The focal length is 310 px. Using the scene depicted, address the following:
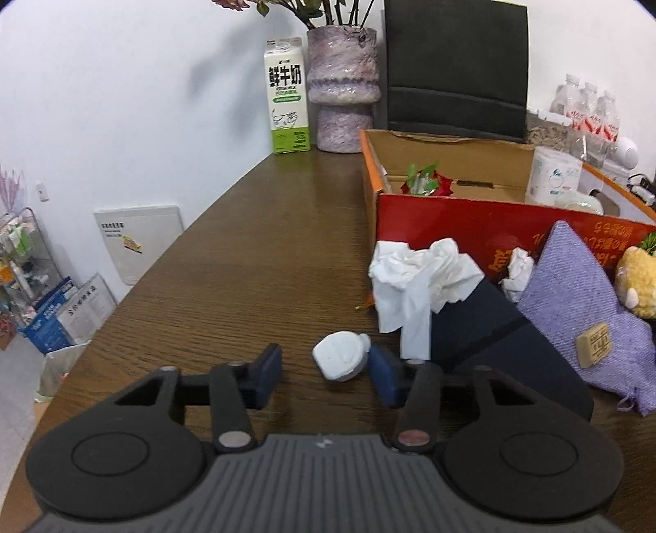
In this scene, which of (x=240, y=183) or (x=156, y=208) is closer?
(x=240, y=183)

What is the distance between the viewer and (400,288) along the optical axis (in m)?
0.156

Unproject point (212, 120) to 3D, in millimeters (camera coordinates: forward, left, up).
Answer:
(646, 278, 375)

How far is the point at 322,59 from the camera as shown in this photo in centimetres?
43.1

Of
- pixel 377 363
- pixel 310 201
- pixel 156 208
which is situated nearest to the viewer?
pixel 377 363

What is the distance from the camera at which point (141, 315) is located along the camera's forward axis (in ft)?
0.698

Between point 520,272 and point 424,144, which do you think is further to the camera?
point 424,144

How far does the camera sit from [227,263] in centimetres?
26.4

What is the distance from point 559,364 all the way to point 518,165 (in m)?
0.353

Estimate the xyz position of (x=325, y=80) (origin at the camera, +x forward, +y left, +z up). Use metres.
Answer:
(0.449, 0.000, 0.331)

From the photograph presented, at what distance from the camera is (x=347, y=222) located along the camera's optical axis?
0.310 metres

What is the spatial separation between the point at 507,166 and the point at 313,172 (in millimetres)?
293

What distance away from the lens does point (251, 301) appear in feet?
0.726

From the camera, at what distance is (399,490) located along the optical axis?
0.143ft

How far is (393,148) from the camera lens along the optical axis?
0.374 m

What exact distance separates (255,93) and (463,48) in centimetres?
44.9

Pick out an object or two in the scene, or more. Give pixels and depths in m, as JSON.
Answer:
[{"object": "red cardboard box", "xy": [472, 222], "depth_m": 0.184}, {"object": "tabletop", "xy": [246, 267], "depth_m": 0.257}, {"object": "small white cap", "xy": [340, 361], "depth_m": 0.147}]
